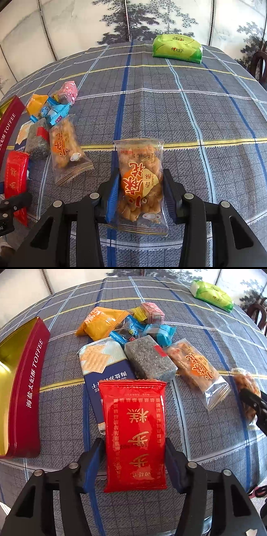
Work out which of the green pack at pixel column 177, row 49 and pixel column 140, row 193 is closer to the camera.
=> pixel column 140, row 193
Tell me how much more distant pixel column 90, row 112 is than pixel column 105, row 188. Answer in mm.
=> 111 mm
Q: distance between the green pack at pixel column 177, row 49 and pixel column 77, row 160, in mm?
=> 327 mm
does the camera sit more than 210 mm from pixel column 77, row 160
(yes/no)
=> no
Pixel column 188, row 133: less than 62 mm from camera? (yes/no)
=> no
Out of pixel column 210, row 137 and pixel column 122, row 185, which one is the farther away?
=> pixel column 210, row 137
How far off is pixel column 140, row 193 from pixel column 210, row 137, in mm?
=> 116 mm
